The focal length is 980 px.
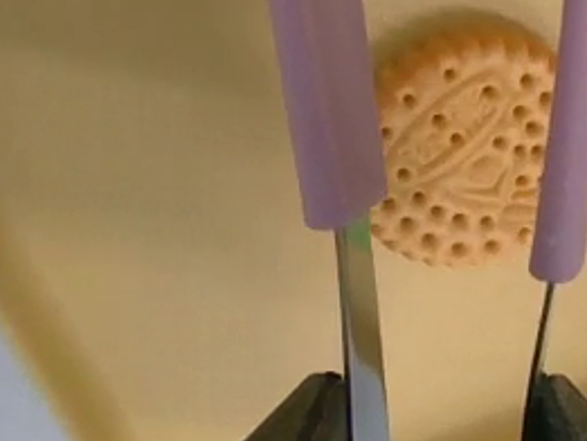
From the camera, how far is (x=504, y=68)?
17.4cm

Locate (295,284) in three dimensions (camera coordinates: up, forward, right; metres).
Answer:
(-0.013, 0.204, 0.001)

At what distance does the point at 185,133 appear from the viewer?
0.184 metres

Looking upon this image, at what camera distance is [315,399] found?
0.126 meters

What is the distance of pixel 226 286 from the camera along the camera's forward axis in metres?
0.201

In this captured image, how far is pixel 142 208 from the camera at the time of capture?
19.0 cm

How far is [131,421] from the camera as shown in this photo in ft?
0.686

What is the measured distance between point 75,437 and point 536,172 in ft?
0.348

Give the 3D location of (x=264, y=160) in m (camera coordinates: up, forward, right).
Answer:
(0.011, 0.189, -0.005)

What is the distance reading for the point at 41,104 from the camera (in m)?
0.178

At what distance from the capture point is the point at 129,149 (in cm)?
18.4

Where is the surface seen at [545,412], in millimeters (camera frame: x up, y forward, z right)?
(-24, 117, 31)

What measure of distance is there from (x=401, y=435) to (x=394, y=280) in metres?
0.044

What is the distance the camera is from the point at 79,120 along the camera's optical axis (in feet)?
0.591
